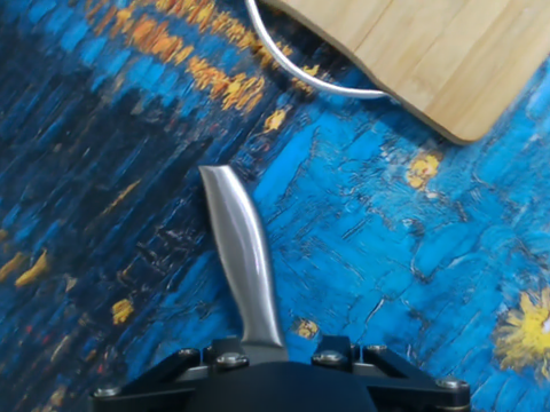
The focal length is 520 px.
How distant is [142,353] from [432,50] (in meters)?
0.261

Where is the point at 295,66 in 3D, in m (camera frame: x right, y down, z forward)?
(0.013, -0.087, 0.323)

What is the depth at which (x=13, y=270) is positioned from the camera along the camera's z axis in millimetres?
346

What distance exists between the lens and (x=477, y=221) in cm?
31.9

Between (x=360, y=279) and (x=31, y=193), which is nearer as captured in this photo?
(x=360, y=279)

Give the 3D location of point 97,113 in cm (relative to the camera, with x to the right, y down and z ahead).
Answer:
(-11.7, -6.1, 34.5)

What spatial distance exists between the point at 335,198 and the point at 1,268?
0.223 metres

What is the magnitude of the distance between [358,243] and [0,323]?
0.782 feet

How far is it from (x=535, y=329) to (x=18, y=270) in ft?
1.081

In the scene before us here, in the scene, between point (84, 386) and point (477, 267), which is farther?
point (84, 386)

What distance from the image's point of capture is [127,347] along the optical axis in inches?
13.27

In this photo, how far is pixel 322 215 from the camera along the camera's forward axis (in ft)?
1.079

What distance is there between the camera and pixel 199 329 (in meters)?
0.333

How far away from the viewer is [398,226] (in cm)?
32.4

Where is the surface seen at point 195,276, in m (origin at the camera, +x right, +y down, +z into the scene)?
(-0.051, 0.045, 0.335)

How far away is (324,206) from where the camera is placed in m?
0.329

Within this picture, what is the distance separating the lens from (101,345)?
339mm

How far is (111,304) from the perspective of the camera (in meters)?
0.339

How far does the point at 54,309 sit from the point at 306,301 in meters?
0.164

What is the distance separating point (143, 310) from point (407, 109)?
0.210 m
